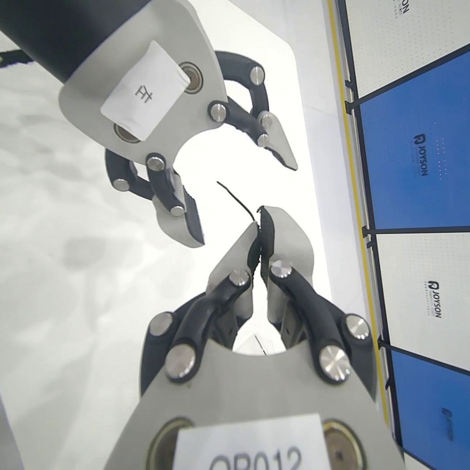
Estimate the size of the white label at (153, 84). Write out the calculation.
True size ~ 3.9 cm
Opposite edges: (120, 126), (173, 59)
Size in pixels = sqrt((173 - 120)**2 + (126 - 59)**2) = 85 px
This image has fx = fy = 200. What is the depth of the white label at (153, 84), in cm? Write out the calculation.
Depth = focal length * true size / size in pixels = 200 * 3.9 / 85 = 9.2 cm
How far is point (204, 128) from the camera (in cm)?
11.0
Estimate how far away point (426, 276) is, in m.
1.962
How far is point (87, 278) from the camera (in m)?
0.222
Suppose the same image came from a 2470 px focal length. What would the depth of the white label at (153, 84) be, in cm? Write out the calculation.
Depth = focal length * true size / size in pixels = 2470 * 3.9 / 85 = 113.3 cm
